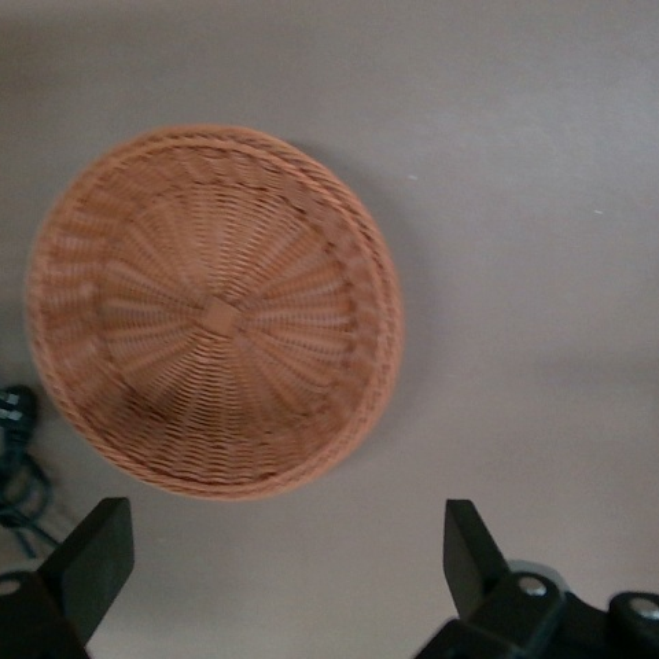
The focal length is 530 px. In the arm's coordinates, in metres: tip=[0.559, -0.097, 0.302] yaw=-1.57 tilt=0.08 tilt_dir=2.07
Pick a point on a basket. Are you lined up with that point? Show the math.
Basket: at (213, 313)
Going straight down, the gripper lands at: (338, 330)
Error right in the image ≈ -0.105 m
Error up in the image ≈ 0.014 m
Image right, in the arm's axes = (cos(yaw), sin(yaw)) = (cos(-1.57), sin(-1.57)) = (0.001, -1.000)
Image up, in the arm's axes = (-sin(yaw), cos(yaw)) = (1.000, 0.001)
Move = error right * image right + error up * image up = -0.105 * (0.001, -1.000) + 0.014 * (1.000, 0.001) = (0.014, 0.105) m
Target = tip + move = (0.559, -0.097) + (0.014, 0.105) = (0.573, 0.008) m
Distance to move = sqrt(0.014^2 + 0.105^2) = 0.106 m
Lined up (within 0.02 m)? 0.106 >= 0.02, so no
